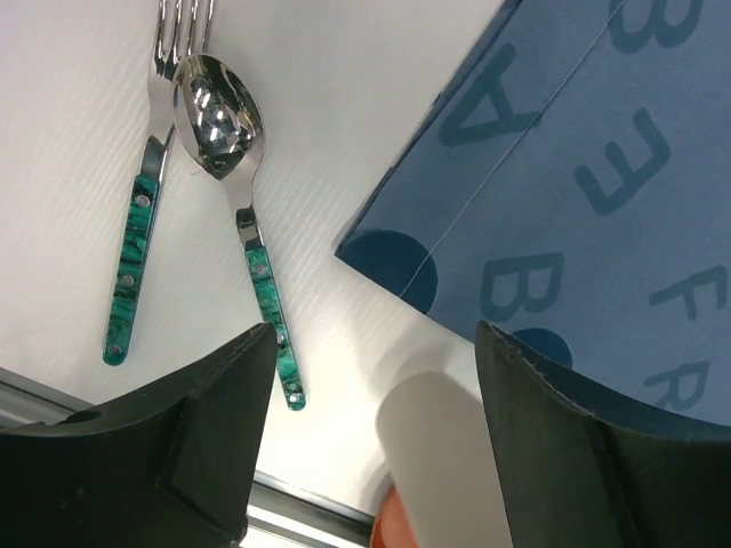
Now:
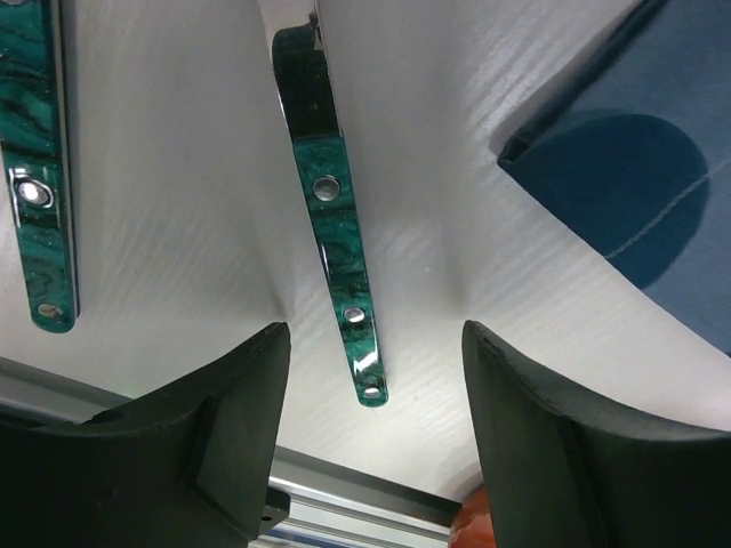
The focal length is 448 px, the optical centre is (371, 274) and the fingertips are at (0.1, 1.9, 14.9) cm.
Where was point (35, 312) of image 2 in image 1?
[106, 351]
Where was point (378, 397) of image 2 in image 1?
[299, 402]
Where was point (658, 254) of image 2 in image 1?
[424, 293]
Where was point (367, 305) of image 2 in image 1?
[284, 332]
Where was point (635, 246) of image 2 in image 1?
[410, 289]
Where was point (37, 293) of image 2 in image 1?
[111, 339]
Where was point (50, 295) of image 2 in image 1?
[118, 339]
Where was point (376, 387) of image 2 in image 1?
[297, 393]
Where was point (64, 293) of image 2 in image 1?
[125, 338]
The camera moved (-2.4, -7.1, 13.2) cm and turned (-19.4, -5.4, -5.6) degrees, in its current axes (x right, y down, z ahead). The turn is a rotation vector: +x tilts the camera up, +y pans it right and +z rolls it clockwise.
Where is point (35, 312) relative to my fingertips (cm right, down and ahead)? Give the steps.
Same point in image 1: (106, 351)
Lens distortion: small
Corrected for the turn = (106, 351) rotated by (19.4, 5.4, 5.6) degrees = (160, 175)
Shift in y = 175 - 312 = -137 px
Pixels from centre = 175 - 274 = -99 px
Depth = (focal length * move down - pixels from centre * move ahead) / shift = (448 * (-7.1) - (-99) * 13.2) / (-137) = (-3180.8 - (-1306.8)) / (-137) = -1874 / (-137) = 13.7 cm
Right of the camera = (x - centre x) * depth / focal length = (35 - 371) * 13.7 / 448 = -10.3 cm
Down from the camera = (y - centre y) * depth / focal length = (312 - 274) * 13.7 / 448 = 1.2 cm
Offset = (right, down, depth) - fingertips = (-10.3, 1.2, 13.7) - (0.1, 1.9, 14.9) = (-10.4, -0.7, -1.2) cm
Would the fingertips close on that exact spot? no
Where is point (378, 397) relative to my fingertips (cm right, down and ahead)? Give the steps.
Same point in image 1: (299, 402)
Lens distortion: small
Corrected for the turn = (299, 402) rotated by (19.4, 5.4, 5.6) degrees = (340, 241)
Shift in y = 241 - 397 = -156 px
Pixels from centre = 241 - 274 = -33 px
Depth = (focal length * move down - pixels from centre * move ahead) / shift = (448 * (-7.1) - (-33) * 13.2) / (-156) = (-3180.8 - (-435.6)) / (-156) = -2745.2 / (-156) = 17.6 cm
Right of the camera = (x - centre x) * depth / focal length = (378 - 371) * 17.6 / 448 = 0.3 cm
Down from the camera = (y - centre y) * depth / focal length = (397 - 274) * 17.6 / 448 = 4.8 cm
Offset = (right, down, depth) - fingertips = (0.3, 4.8, 17.6) - (0.1, 1.9, 14.9) = (0.2, 2.9, 2.7) cm
Would the fingertips close on that exact spot? no
